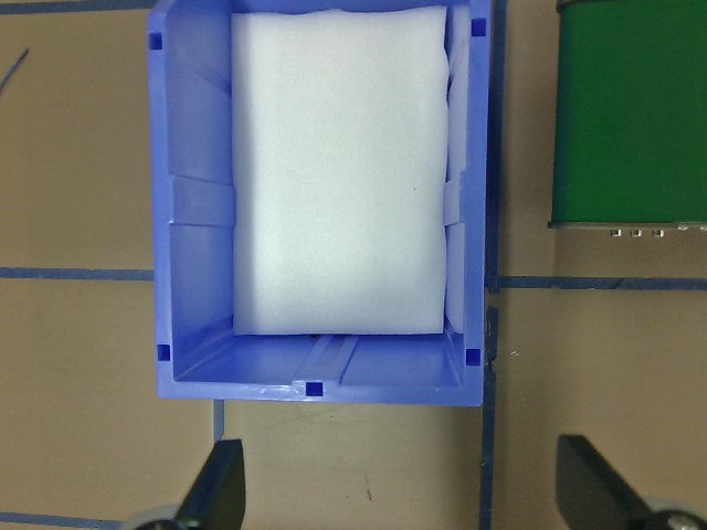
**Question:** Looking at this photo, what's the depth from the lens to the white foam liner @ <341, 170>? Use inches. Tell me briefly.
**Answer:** Maybe 15.9 inches.

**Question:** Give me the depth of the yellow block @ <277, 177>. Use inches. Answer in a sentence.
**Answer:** I can't tell, because I don't see any yellow block.

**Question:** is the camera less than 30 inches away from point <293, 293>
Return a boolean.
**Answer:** True

